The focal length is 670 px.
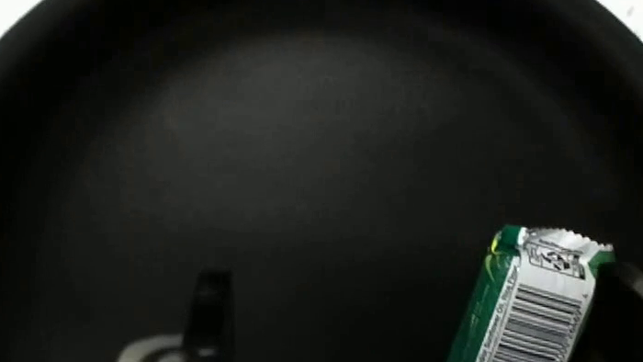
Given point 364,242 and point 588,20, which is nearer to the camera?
point 588,20

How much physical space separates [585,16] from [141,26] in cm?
14.3

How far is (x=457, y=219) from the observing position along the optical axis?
26.7cm

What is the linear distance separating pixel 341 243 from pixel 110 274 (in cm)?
9.4

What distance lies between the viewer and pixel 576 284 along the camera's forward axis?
0.811ft

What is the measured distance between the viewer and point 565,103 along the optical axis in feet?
0.812

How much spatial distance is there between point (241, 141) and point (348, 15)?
62 mm

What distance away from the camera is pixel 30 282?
0.853 feet

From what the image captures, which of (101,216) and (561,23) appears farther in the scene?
(101,216)

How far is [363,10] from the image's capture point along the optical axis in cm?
24.7

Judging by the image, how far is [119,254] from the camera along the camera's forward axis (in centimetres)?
26.4

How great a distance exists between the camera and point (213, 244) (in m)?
0.266

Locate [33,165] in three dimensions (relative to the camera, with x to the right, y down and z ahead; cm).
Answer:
(-10.9, -0.6, 24.9)

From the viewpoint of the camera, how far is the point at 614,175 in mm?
248

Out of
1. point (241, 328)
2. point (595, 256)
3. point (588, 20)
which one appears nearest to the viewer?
point (588, 20)

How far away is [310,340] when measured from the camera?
0.273m

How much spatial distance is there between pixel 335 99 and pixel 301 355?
0.105m

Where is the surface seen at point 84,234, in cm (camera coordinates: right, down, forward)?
(-9.5, 2.1, 26.2)

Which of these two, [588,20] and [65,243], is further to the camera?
[65,243]

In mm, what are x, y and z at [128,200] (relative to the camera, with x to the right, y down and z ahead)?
(-77, 8, 261)

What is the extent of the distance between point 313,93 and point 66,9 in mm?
96

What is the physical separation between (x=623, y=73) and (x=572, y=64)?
2.2 cm

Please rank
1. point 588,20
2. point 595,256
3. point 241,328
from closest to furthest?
point 588,20
point 595,256
point 241,328
